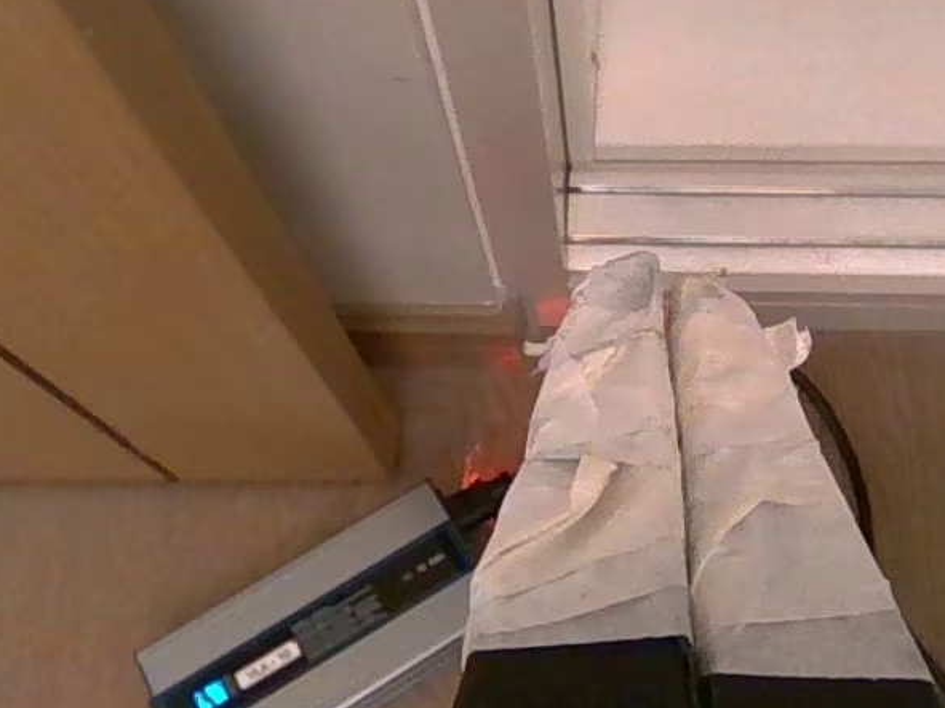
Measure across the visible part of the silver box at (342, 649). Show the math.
True span ≈ 9.6 cm
Edges: (290, 563), (375, 704)
Span in the image = √((375 − 290)² + (704 − 563)²) = 165 px
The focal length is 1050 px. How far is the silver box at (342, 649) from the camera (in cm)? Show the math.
Distance from the camera = focal length × true span ÷ span in the image = 1050 × 9.6 ÷ 165 = 61.1 cm
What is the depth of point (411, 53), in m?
0.466
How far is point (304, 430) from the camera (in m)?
0.576
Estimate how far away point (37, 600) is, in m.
0.659
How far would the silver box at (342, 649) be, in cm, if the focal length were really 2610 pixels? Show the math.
Distance from the camera = focal length × true span ÷ span in the image = 2610 × 9.6 ÷ 165 = 151.9 cm
